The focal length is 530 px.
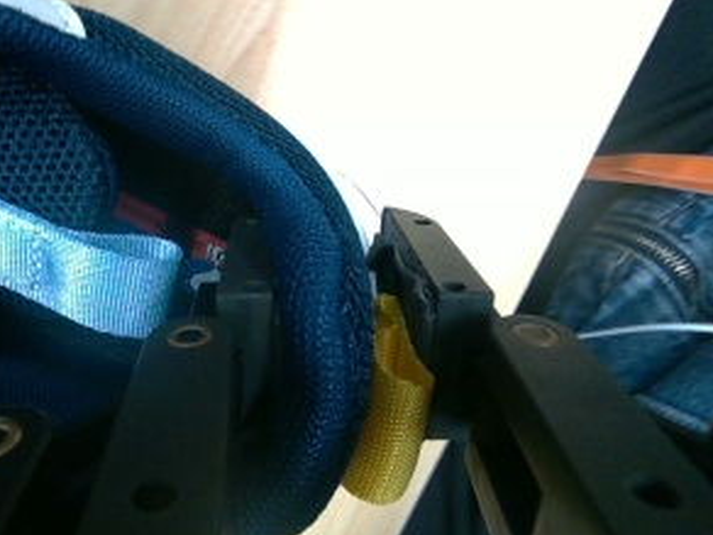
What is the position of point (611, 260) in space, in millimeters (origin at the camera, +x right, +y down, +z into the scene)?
(118, -3, 262)

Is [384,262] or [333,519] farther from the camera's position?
[333,519]

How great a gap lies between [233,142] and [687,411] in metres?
0.21

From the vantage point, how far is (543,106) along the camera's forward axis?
191 millimetres

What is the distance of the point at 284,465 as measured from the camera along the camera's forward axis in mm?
80

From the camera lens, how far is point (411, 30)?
0.18 m

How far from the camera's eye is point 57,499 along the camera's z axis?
0.190ft

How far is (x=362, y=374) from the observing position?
84 millimetres

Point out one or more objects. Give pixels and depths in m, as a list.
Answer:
- navy collar [23, 120]: 0.094 m

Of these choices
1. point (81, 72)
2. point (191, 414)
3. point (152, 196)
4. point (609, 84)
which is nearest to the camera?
point (191, 414)

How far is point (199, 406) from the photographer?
62 mm

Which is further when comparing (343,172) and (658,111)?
(658,111)

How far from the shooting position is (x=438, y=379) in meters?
0.09

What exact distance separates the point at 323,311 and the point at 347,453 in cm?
2.3

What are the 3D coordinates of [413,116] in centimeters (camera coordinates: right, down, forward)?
(1.9, -5.1, 18.1)

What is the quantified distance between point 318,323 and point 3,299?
7.0cm

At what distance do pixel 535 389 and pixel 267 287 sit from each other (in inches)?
1.64

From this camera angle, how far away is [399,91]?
0.585ft
